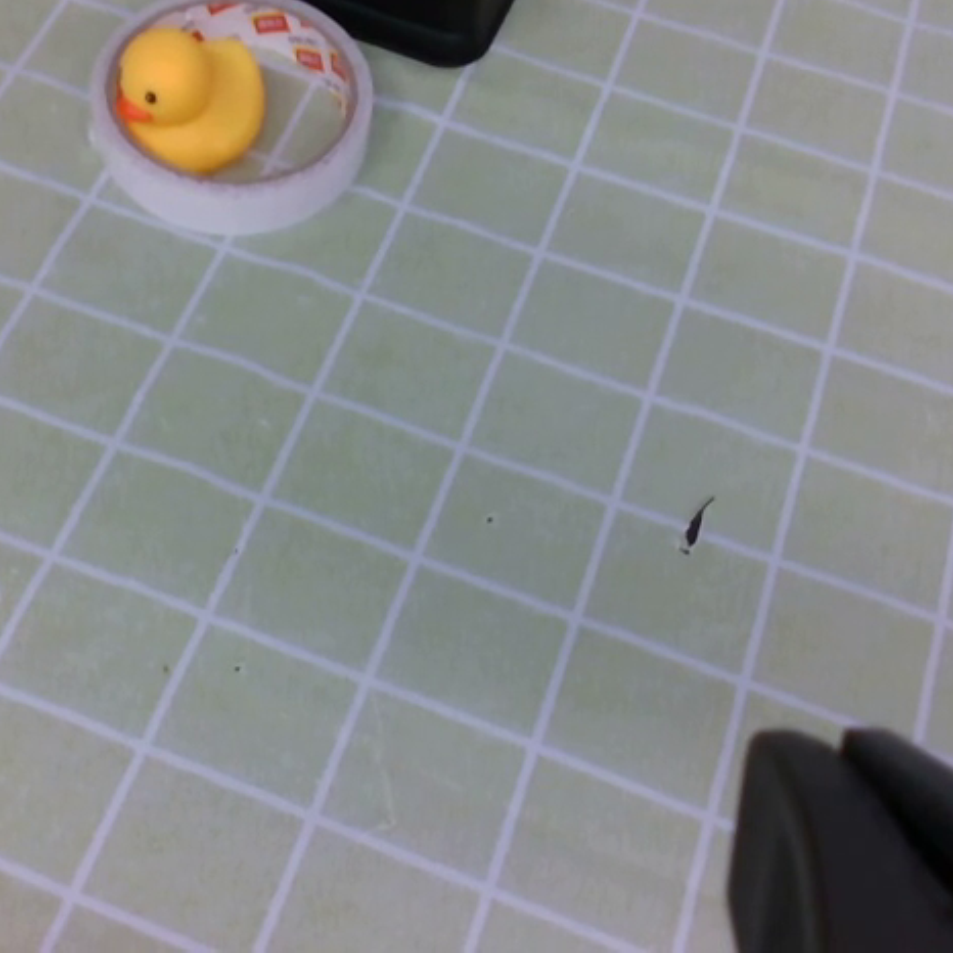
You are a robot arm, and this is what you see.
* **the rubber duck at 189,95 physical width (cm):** 5.0
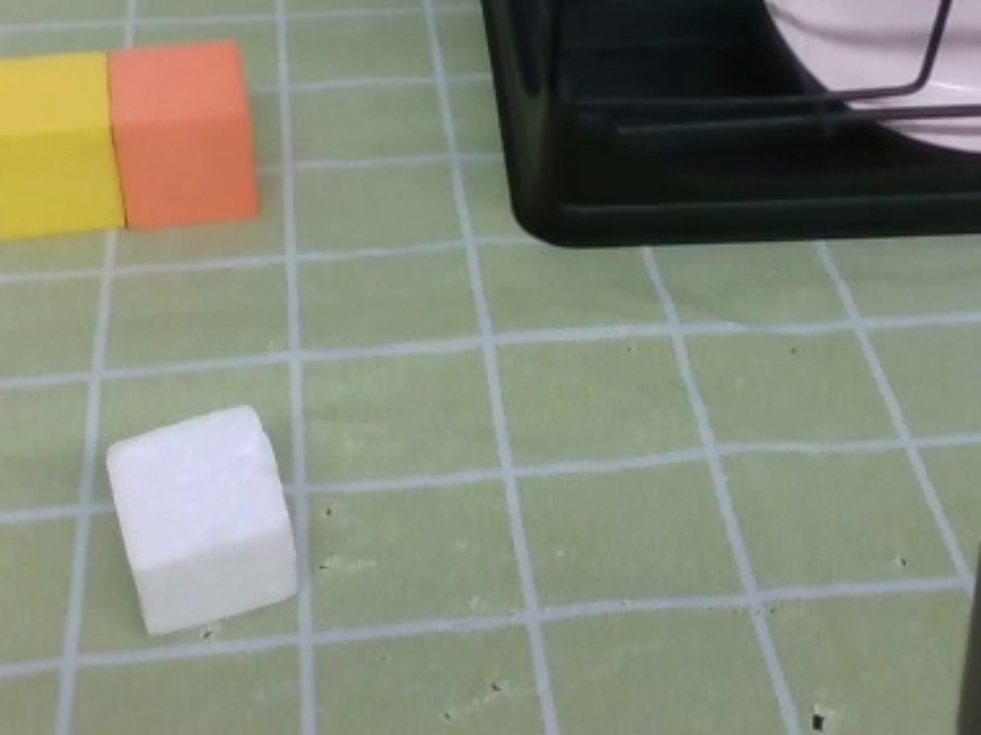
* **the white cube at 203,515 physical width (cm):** 3.4
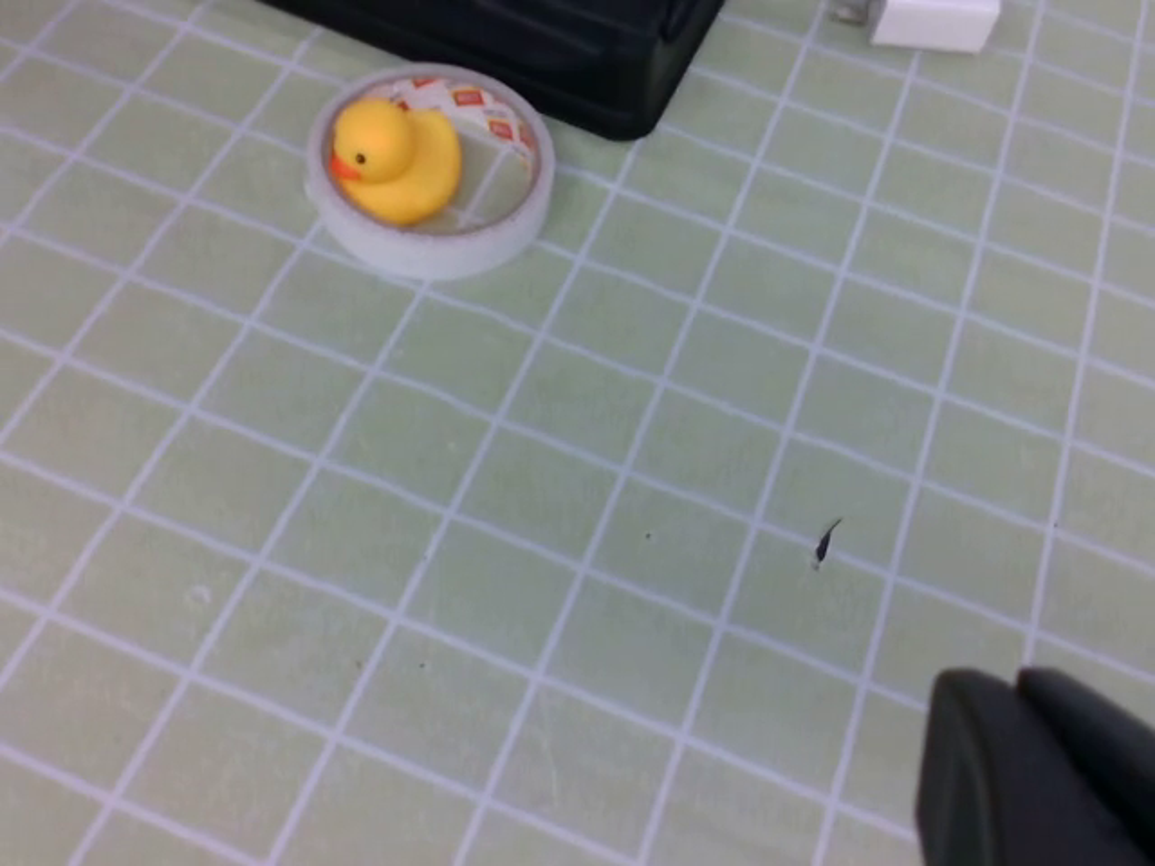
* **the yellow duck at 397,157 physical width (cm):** 5.0
